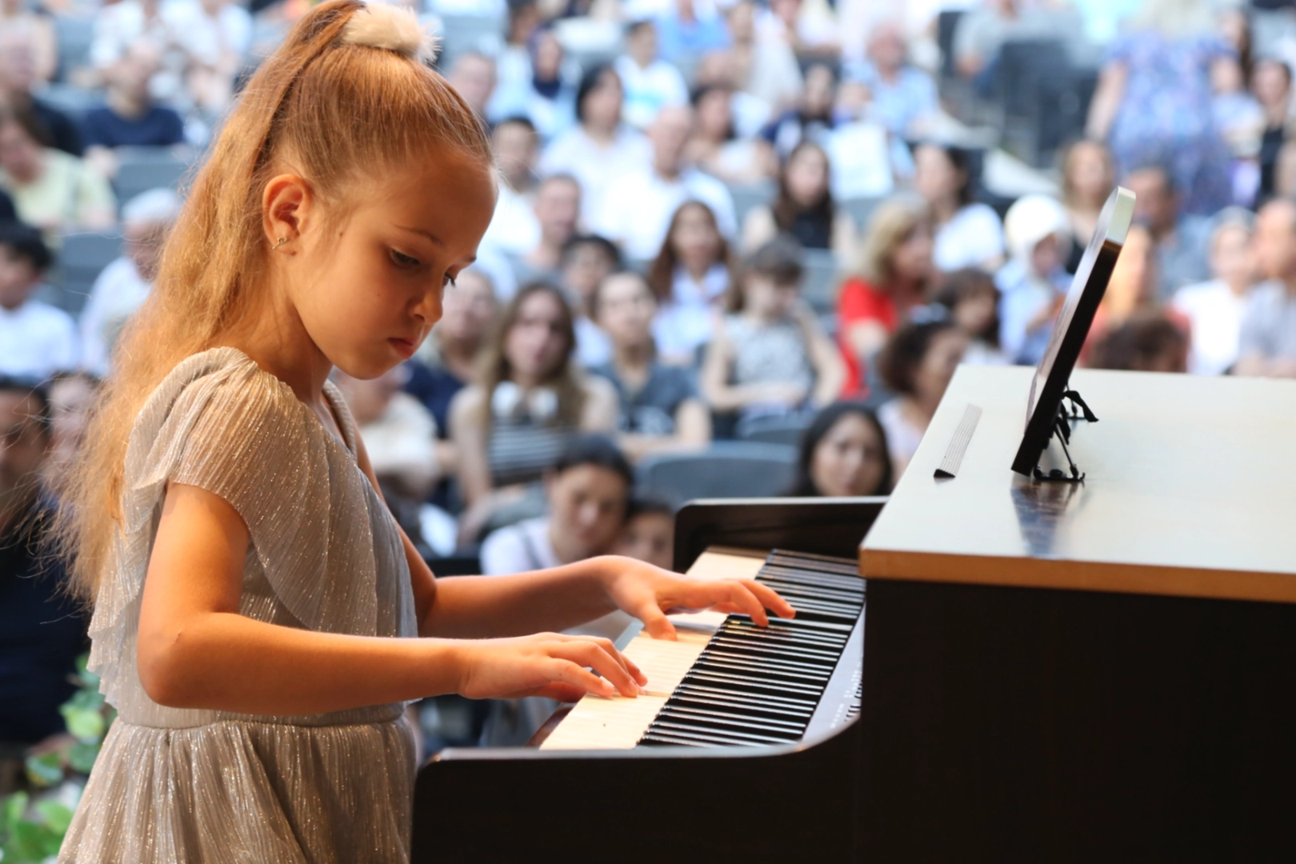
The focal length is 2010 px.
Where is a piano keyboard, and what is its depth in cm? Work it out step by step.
Location: (740, 666)
Endpoints: (541, 746), (862, 606)
Apparent span = √((862 - 541)² + (746 - 606)²) = 350 px
Real span ≈ 38.0 cm
Depth = focal length × real span / apparent span = 2010 × 38.0 / 350 = 218.2 cm
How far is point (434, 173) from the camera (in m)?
2.078
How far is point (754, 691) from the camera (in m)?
2.136
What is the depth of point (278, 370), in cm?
212.8
